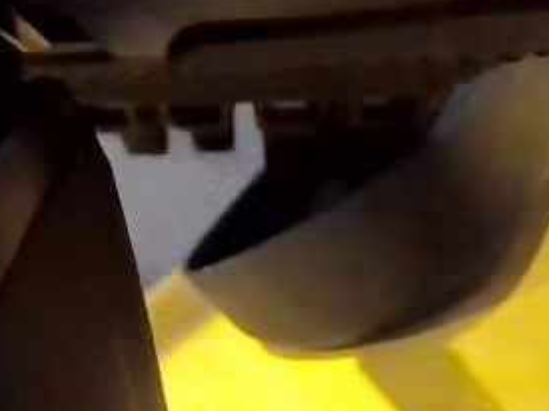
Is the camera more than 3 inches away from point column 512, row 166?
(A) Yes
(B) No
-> (A)
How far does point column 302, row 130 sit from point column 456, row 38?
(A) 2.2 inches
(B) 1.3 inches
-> (A)
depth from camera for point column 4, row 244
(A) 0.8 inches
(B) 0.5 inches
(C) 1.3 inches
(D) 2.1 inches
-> (D)
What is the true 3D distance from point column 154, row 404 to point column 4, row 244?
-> 1.3 inches.
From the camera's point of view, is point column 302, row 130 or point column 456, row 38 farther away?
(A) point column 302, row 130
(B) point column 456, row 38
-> (A)
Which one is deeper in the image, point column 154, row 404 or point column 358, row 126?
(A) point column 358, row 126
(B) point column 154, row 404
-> (A)
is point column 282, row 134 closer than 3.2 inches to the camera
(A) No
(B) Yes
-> (A)
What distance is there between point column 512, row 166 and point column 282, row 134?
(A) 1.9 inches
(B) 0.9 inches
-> (A)
